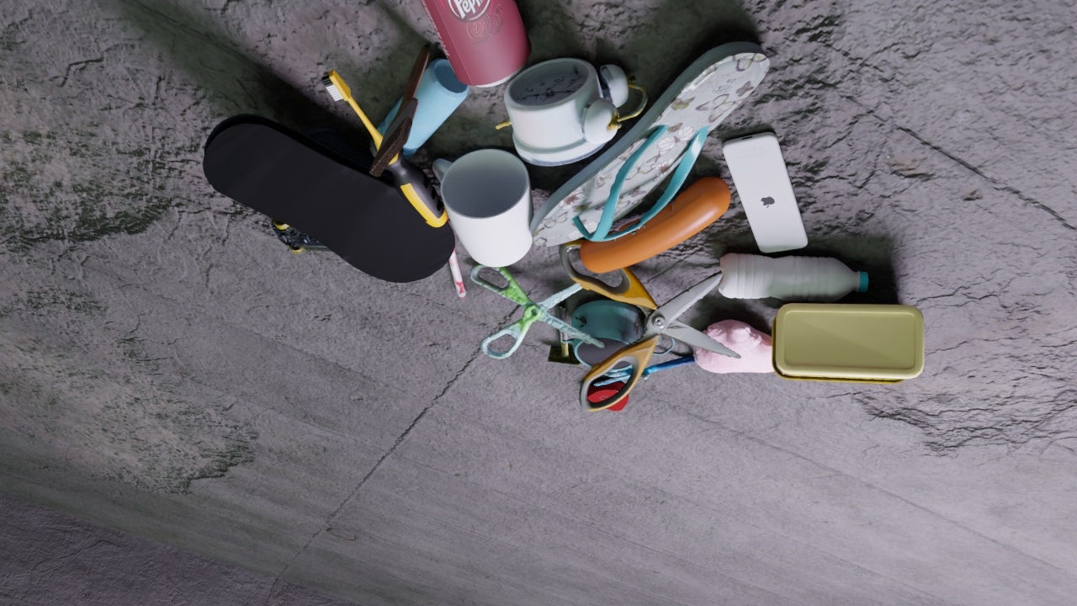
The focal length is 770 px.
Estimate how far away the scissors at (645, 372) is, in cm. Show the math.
Opposite edges: (594, 382), (695, 361)
Real size across the view ≈ 12.2 cm
Apparent size = √((695 − 594)² + (382 − 361)²) = 103 px
Depth = focal length × real size ÷ apparent size = 770 × 12.2 ÷ 103 = 91.2 cm
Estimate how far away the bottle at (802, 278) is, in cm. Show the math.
Opposite edges: (722, 275), (868, 280)
Real size across the view ≈ 14.2 cm
Apparent size = √((868 − 722)² + (280 − 275)²) = 146 px
Depth = focal length × real size ÷ apparent size = 770 × 14.2 ÷ 146 = 74.9 cm
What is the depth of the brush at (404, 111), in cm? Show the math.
Opposite edges: (430, 46), (373, 176)
Real size across the view ≈ 10.9 cm
Apparent size = √((430 − 373)² + (176 − 46)²) = 142 px
Depth = focal length × real size ÷ apparent size = 770 × 10.9 ÷ 142 = 59.1 cm
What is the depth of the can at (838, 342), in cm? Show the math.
Opposite edges: (772, 341), (924, 344)
Real size across the view ≈ 14.9 cm
Apparent size = √((924 − 772)² + (344 − 341)²) = 152 px
Depth = focal length × real size ÷ apparent size = 770 × 14.9 ÷ 152 = 75.5 cm
